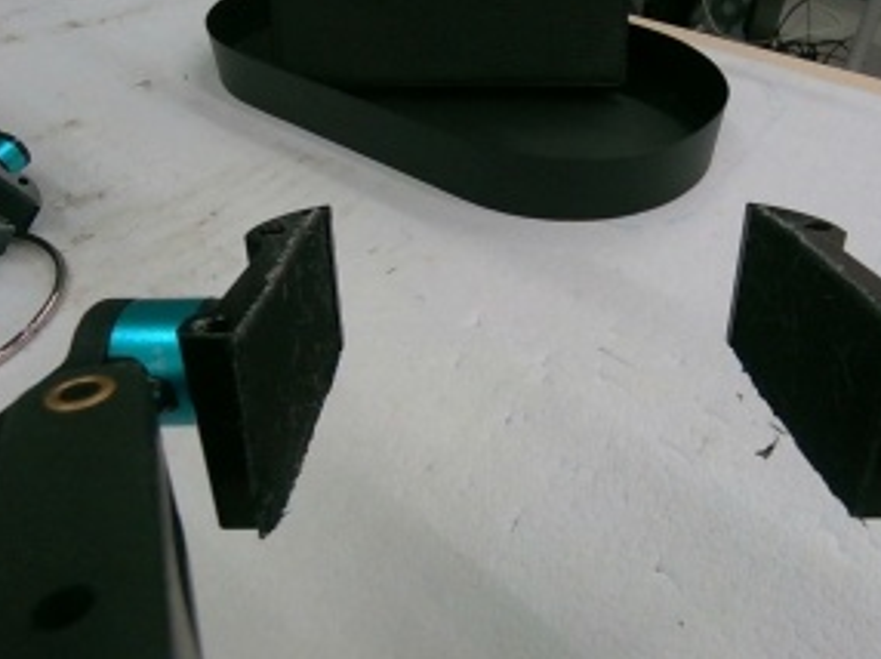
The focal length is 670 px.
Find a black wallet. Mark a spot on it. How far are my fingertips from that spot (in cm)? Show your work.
Where the fingertips would meet: pixel (535, 339), depth ≈ 11.2 cm
Black wallet: pixel (417, 4), depth ≈ 34.2 cm
Ahead = object depth - fingertip depth = 34.2 - 11.2 = 23.0 cm
Right of the fingertips ≈ -4.2 cm
Down from the fingertips ≈ -15.5 cm
Straight-line distance = √(ahead² + right² + down²) = √(23.0² + (-4.2)² + (-15.5)²) = 28.1 cm
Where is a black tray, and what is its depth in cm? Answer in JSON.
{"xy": [503, 158], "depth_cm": 26.4}
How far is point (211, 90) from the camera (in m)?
0.367
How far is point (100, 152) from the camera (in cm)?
31.6
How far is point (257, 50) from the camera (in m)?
0.401
